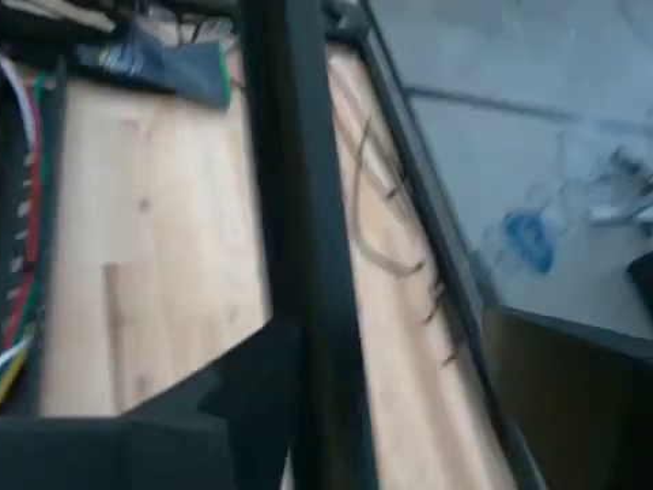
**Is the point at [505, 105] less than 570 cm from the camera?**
Yes

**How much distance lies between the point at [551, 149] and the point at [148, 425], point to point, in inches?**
113

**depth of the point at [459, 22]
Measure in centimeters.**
274

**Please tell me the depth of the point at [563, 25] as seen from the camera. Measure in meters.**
3.46

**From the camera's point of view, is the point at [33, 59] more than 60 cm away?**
No

